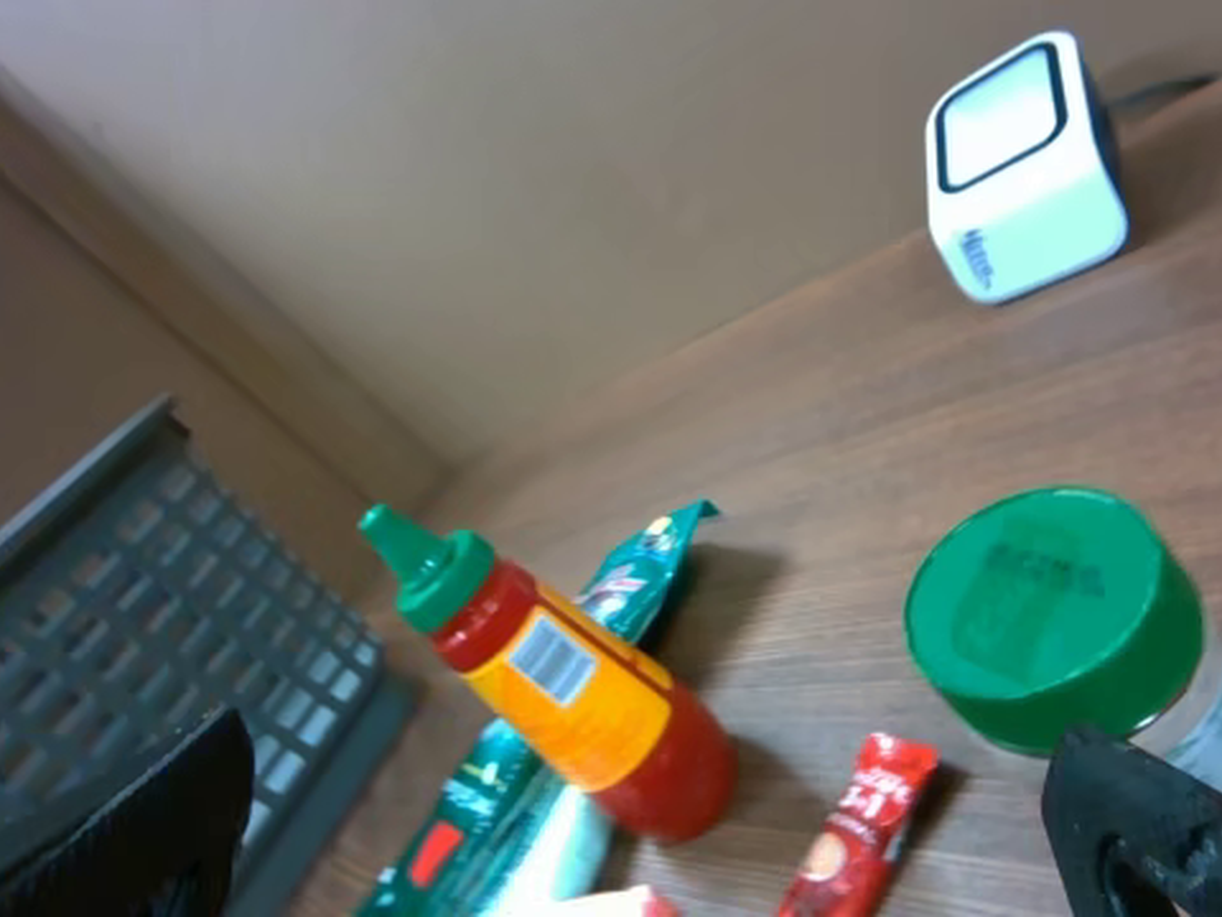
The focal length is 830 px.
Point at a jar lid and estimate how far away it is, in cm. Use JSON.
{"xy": [1055, 627], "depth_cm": 18.8}
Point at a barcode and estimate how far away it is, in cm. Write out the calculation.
Pixel: (551, 661)
Edge pixels: (524, 637), (581, 684)
Apparent size = √((581 − 524)² + (684 − 637)²) = 74 px
Actual size ≈ 2.8 cm
Depth = focal length × actual size / apparent size = 830 × 2.8 / 74 = 31.4 cm
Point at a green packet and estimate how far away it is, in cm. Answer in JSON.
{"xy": [449, 874], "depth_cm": 36.9}
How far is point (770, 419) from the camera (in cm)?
57.7
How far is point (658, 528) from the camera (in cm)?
47.6
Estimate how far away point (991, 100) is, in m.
0.474
